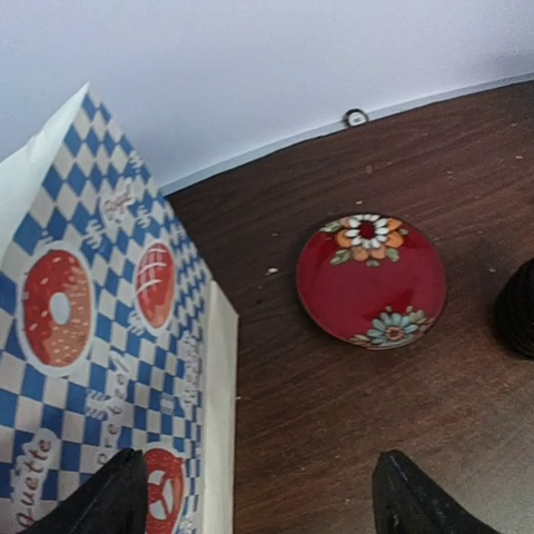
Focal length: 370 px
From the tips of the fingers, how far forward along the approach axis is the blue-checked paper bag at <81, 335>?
0.055 metres
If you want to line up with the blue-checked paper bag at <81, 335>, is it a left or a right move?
Left
